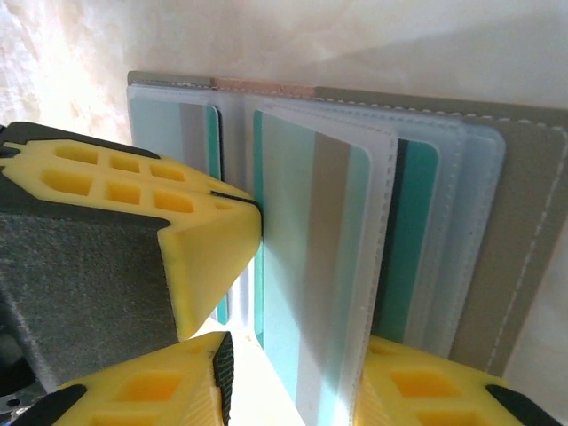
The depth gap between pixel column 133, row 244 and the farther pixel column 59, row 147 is 0.8 inches.
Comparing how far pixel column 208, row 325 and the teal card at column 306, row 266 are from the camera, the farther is pixel column 208, row 325.
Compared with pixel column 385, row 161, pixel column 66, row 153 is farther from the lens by 1.2 inches.
